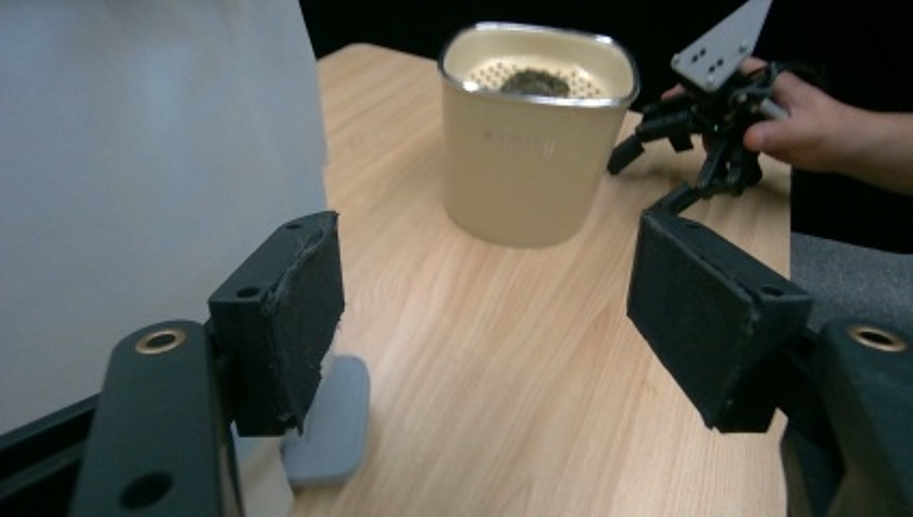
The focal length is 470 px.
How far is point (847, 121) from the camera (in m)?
0.38
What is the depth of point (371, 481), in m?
0.25
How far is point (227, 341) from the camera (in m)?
0.07
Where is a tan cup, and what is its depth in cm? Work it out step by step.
Position in the image: (530, 143)
Edge pixels: (444, 135), (616, 135)
Size in pixels = 616 − 444 = 172 px
Actual size ≈ 12.4 cm
Distance = focal length × actual size ÷ size in pixels = 470 × 12.4 ÷ 172 = 33.9 cm
